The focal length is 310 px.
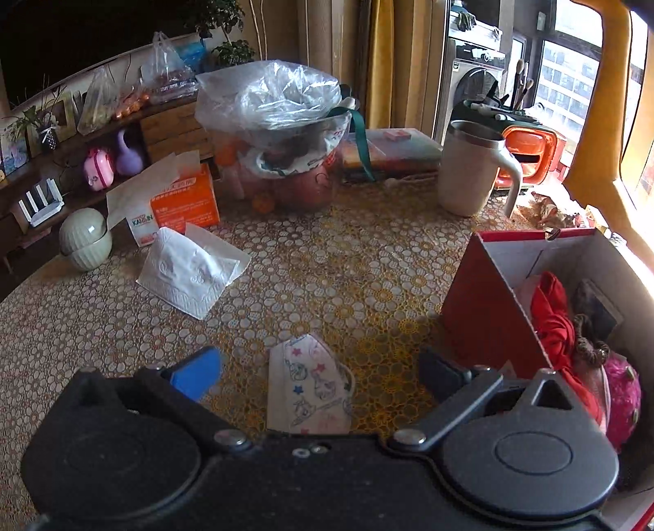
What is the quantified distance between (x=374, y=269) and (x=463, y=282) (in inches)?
4.75

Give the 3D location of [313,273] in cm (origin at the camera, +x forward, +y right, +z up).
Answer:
(33.3, -0.9, 0.5)

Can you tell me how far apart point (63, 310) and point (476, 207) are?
1.951 feet

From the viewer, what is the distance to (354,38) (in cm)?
115.2

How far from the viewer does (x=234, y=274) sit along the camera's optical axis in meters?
0.327

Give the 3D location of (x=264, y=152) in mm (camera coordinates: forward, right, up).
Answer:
(351, -71, 155)

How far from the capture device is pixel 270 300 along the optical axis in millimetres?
307

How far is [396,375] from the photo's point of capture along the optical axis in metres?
0.247

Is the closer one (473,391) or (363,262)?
(473,391)

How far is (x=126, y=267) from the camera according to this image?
13.63 inches

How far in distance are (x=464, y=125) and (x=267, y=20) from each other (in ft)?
4.566

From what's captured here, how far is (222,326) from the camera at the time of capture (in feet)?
0.938

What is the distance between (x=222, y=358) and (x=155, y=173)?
259 mm

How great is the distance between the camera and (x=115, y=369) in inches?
9.67

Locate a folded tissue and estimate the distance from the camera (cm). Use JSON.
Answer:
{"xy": [191, 269], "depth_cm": 32.3}

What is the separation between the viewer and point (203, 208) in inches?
14.53

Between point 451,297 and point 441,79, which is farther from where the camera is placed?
point 441,79

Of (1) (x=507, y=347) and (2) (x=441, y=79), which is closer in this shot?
(1) (x=507, y=347)
